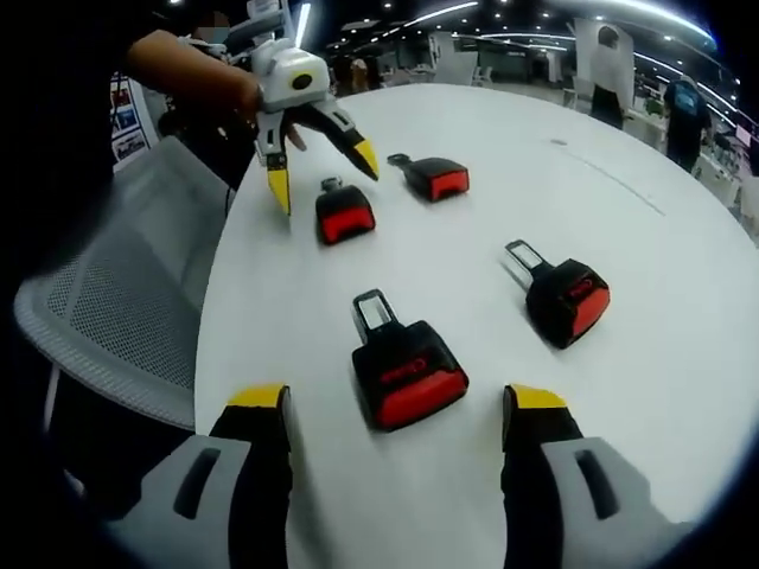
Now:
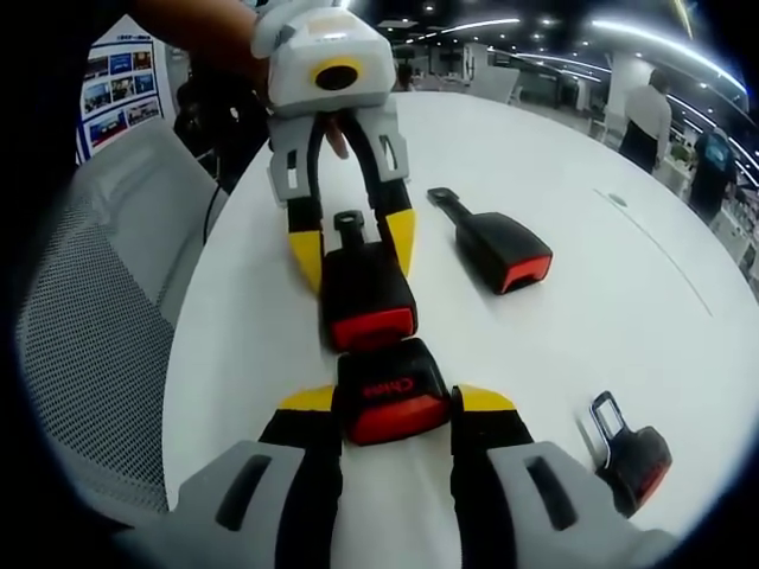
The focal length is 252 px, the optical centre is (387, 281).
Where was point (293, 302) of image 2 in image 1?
[300, 232]
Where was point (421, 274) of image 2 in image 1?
[382, 202]
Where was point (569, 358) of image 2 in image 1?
[490, 229]
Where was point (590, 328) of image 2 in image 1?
[509, 213]
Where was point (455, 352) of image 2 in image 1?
[405, 233]
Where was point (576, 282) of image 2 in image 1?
[499, 191]
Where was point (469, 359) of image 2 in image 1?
[413, 235]
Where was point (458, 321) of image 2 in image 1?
[406, 219]
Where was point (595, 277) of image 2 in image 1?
[518, 187]
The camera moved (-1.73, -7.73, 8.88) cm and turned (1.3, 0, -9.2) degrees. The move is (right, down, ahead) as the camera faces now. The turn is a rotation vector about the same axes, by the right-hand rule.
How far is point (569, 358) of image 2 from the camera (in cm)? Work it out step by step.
Match in image 1: (490, 229)
Lens distortion: too large to triangulate
Estimated depth ≈ 12.6 cm
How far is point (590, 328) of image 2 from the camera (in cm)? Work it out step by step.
Match in image 1: (509, 213)
Lens distortion: too large to triangulate
Estimated depth ≈ 13.8 cm
